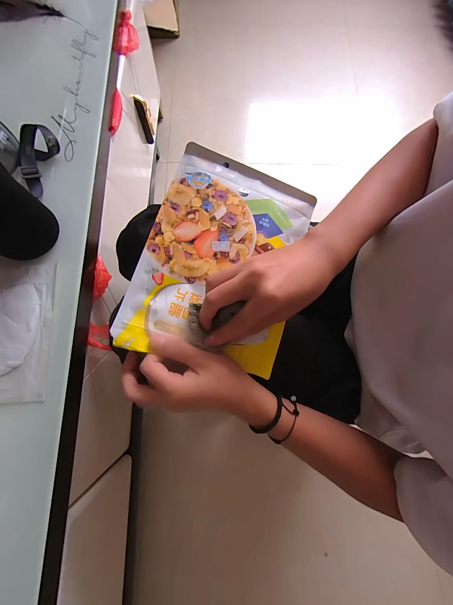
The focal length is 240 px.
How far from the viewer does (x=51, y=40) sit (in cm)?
48.9

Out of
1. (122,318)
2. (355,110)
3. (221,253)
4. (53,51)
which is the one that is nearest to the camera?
(122,318)

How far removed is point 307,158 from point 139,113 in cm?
110.1

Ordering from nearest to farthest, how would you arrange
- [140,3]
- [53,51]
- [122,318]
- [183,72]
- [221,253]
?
1. [122,318]
2. [221,253]
3. [53,51]
4. [140,3]
5. [183,72]

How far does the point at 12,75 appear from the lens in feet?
1.754

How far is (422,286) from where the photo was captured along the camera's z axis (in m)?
0.230

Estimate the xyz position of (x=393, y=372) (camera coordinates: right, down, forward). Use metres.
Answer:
(0.183, 0.076, 0.260)

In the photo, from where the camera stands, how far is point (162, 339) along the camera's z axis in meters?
0.249

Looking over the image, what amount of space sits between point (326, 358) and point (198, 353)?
0.180m

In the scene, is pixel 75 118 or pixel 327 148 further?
pixel 327 148

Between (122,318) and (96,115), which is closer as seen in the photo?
(122,318)

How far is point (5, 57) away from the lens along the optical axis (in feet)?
1.678

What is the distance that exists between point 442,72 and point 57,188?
1.697 meters

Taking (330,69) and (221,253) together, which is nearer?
(221,253)

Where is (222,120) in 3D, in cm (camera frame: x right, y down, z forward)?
(-2.0, -92.4, 120.2)

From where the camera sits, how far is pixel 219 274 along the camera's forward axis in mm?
234

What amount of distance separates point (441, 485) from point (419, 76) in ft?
5.528

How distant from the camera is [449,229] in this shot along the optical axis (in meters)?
0.203

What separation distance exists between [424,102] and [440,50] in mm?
197

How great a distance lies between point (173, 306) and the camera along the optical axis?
261mm

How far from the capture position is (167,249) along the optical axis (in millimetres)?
268

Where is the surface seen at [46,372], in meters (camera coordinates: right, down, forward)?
(-0.246, 0.096, 0.323)

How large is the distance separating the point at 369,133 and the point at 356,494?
1617 mm
